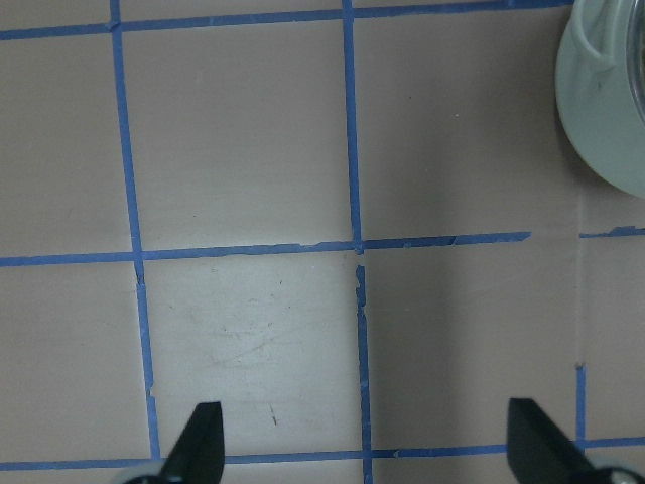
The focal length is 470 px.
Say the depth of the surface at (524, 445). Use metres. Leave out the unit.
0.133

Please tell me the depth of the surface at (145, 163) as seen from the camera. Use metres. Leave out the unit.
0.495

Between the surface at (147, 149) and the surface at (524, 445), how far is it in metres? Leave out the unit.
0.463

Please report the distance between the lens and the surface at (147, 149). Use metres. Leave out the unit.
0.494

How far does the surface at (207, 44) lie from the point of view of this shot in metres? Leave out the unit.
0.481

